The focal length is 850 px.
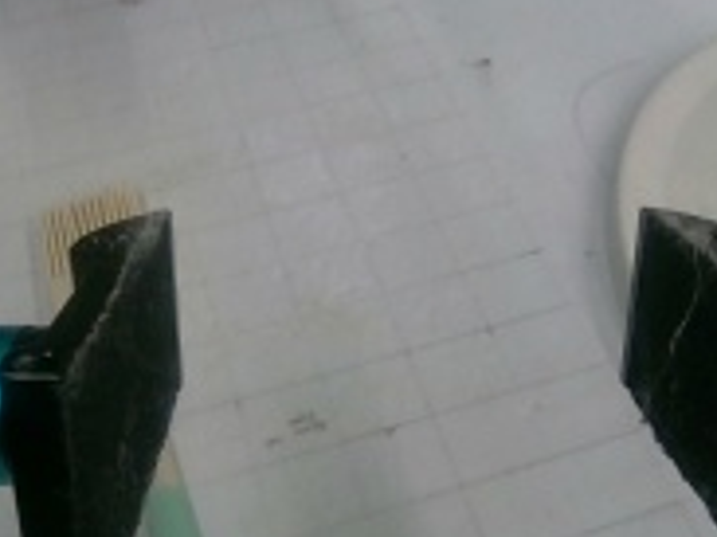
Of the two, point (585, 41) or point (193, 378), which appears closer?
point (193, 378)

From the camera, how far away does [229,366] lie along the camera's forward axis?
0.748ft

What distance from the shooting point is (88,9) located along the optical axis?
31.6cm

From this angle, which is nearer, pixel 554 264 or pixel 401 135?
pixel 554 264

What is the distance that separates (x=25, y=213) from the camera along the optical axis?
0.852ft

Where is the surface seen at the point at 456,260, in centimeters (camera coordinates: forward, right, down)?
(24.8, 2.8, -0.2)

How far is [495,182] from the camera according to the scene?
10.40 inches

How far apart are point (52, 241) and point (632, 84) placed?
0.195 meters

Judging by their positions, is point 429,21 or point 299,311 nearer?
point 299,311

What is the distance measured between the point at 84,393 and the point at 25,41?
27.2 centimetres

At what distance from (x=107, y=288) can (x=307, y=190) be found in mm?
182

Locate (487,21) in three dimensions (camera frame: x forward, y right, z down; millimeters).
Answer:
(308, 46, -90)

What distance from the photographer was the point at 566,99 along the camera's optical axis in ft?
0.934

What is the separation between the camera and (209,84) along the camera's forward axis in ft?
0.957

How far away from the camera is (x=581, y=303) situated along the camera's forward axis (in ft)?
0.782

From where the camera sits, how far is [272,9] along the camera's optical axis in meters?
0.314

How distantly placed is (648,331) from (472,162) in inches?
6.61

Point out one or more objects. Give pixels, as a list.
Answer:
- brush (84, 229)
